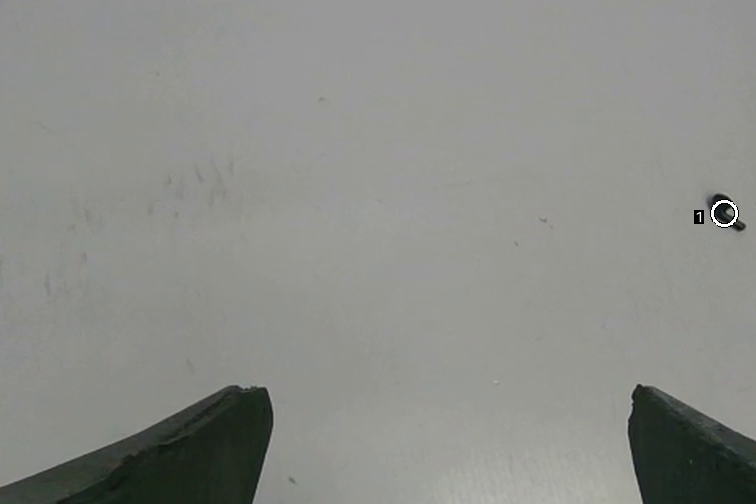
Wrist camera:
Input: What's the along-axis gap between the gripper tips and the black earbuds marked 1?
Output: Around 274 millimetres to go.
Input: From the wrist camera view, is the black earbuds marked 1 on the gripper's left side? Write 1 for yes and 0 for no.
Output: 0
